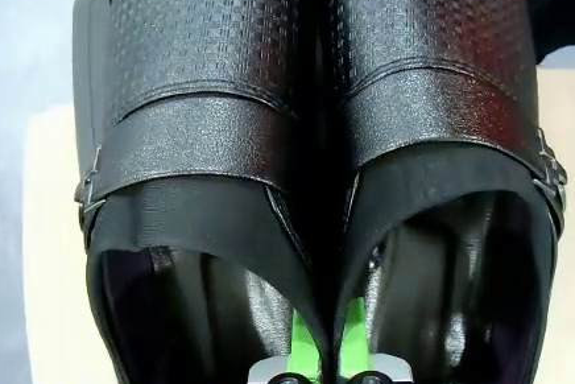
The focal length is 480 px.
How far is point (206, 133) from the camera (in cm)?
11.5
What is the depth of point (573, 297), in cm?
30.8
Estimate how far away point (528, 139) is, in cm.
12.1
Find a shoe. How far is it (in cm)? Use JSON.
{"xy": [455, 178], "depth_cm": 10.9}
